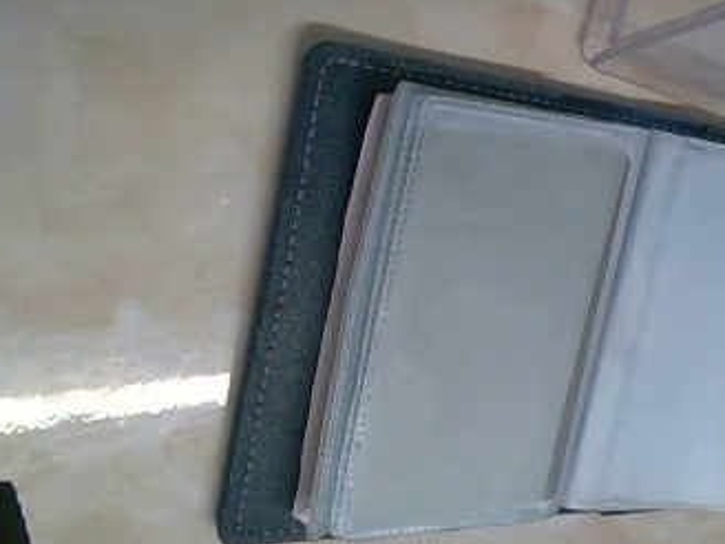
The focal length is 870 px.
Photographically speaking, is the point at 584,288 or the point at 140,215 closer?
the point at 140,215

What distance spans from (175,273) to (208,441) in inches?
1.43

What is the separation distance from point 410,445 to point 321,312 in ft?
0.113

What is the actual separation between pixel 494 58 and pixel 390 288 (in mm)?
53

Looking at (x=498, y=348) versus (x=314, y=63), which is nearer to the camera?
(x=314, y=63)

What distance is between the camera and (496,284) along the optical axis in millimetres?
180

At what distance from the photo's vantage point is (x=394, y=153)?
0.533 feet

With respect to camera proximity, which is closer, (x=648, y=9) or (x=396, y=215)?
(x=396, y=215)

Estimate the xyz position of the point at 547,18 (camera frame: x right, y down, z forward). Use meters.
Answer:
(0.040, -0.054, 0.181)

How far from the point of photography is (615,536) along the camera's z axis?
0.784 ft

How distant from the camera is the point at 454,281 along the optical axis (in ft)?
0.578

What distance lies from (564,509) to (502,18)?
118 millimetres

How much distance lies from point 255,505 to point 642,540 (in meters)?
0.121

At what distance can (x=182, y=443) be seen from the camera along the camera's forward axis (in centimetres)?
17.7

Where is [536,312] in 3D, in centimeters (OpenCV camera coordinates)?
(3.8, 0.9, 18.7)

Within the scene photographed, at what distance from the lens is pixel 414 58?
16.9cm

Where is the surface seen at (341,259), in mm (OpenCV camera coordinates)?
(-4, -3, 172)

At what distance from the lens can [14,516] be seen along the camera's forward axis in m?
0.098

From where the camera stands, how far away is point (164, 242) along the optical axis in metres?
0.164

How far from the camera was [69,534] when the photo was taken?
17.4 cm

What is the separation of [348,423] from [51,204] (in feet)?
0.226
